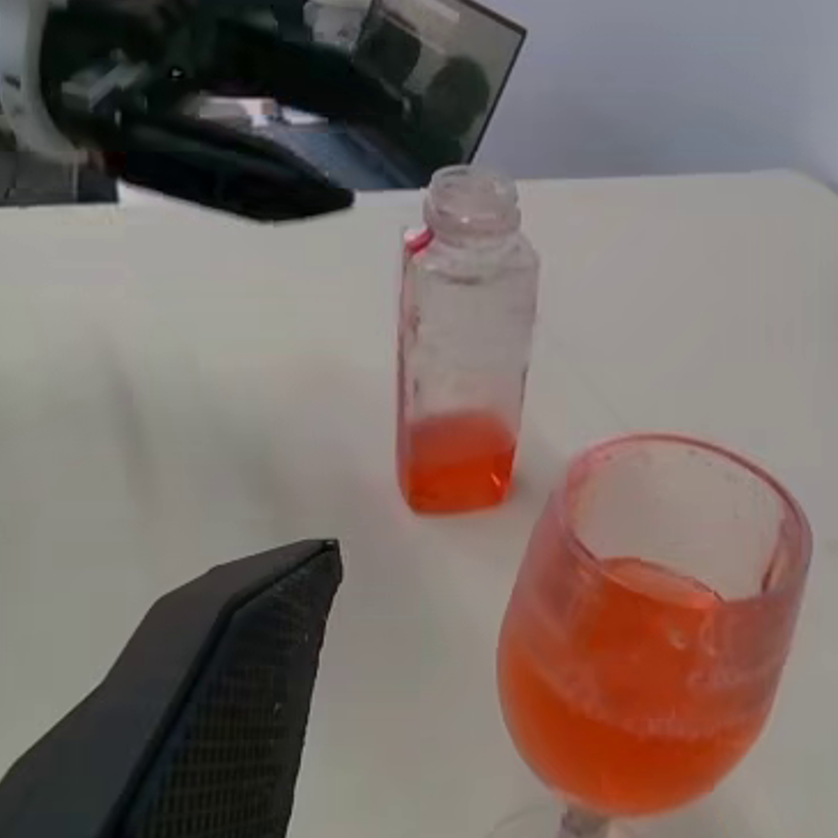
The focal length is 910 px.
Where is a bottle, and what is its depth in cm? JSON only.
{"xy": [467, 297], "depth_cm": 37.5}
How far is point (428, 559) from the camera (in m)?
0.419
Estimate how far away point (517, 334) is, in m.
0.404
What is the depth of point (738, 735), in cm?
21.3
